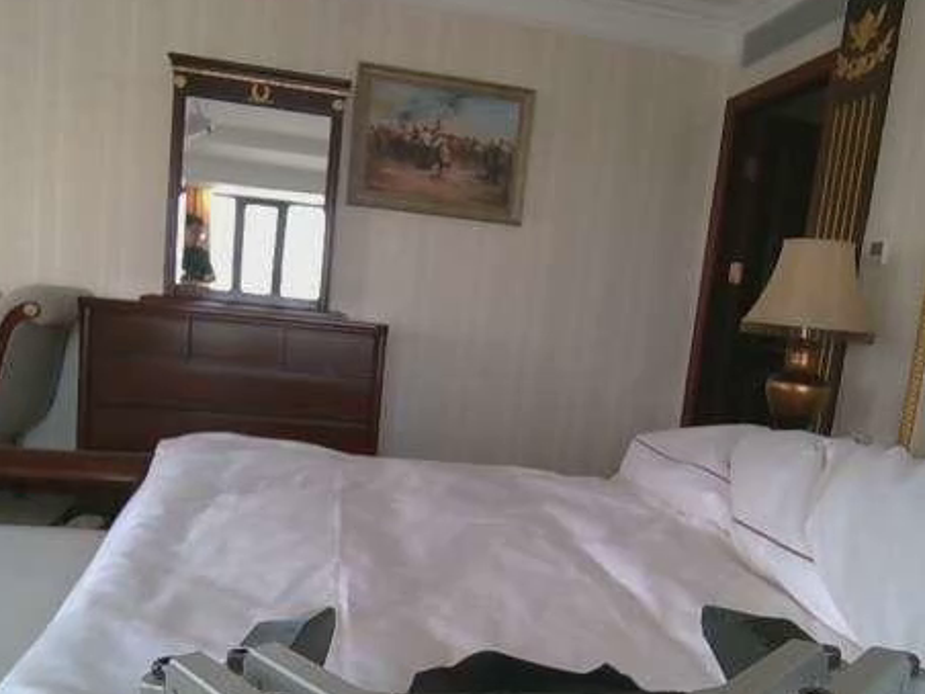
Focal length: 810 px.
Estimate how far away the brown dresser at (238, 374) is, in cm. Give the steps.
Physical span ≈ 112.9 cm
Opposite edges: (81, 372), (382, 377)
Apparent span = √((382 - 81)² + (377 - 372)²) = 301 px
Distance = focal length × physical span / apparent span = 810 × 112.9 / 301 = 303.8 cm
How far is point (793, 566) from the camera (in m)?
1.22
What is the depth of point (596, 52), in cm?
368.0
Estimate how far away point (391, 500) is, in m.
1.39
